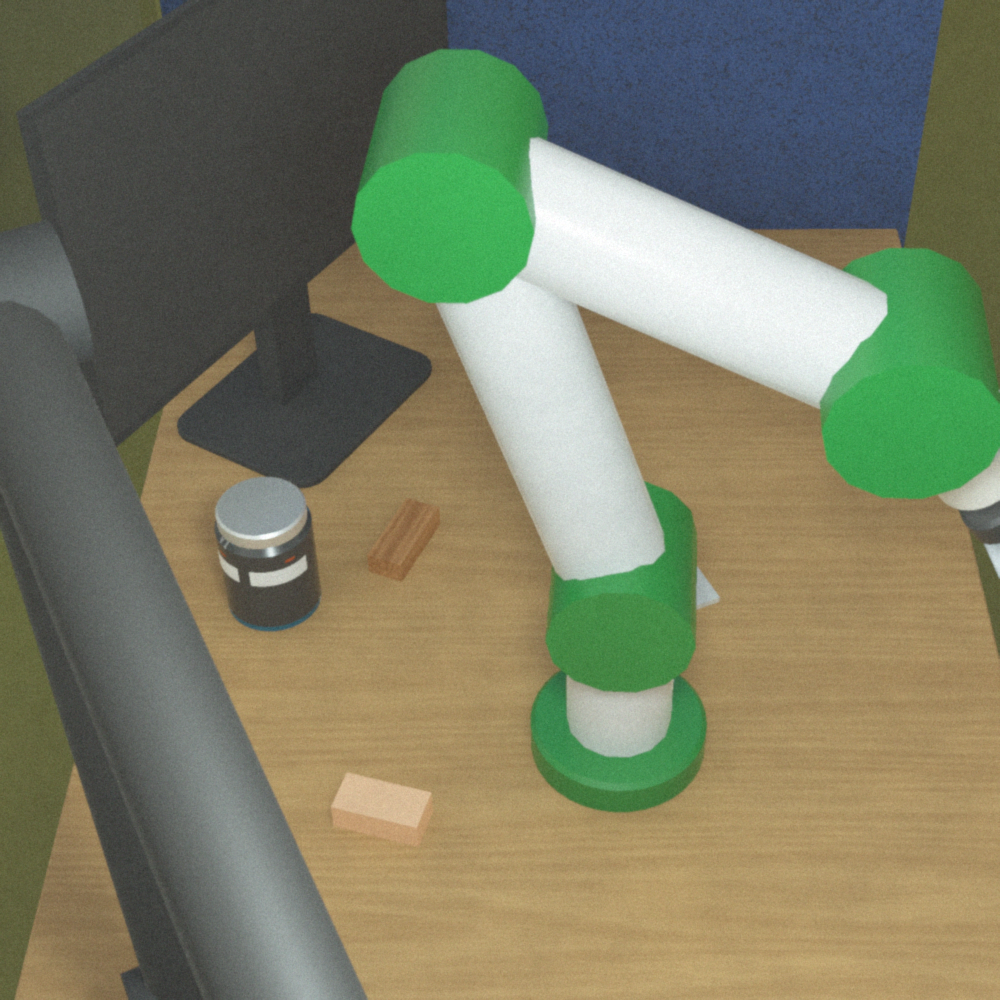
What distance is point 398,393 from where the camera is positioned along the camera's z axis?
5.606 ft

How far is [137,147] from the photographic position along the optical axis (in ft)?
4.468

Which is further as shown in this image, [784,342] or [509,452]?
[509,452]

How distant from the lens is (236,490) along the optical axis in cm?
146.0

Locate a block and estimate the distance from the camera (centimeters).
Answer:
(382, 809), 133.2 centimeters

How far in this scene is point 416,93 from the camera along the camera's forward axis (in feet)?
3.371

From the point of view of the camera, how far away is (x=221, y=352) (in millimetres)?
1559

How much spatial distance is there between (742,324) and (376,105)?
0.704 metres

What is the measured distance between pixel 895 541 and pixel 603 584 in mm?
451

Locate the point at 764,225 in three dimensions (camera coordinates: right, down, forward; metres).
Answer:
(0.286, -0.297, 1.908)

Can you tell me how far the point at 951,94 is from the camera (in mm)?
3822

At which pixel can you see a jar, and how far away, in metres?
[267,554], 1.431 metres

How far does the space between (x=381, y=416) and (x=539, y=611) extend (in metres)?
0.289

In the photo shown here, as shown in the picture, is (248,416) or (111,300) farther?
(248,416)

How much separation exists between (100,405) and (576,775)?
0.489 meters

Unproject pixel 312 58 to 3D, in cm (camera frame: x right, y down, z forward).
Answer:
(-16.1, -38.0, 151.7)

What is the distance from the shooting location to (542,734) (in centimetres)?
136.7

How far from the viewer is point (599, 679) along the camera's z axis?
1.264 m

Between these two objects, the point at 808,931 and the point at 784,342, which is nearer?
the point at 784,342
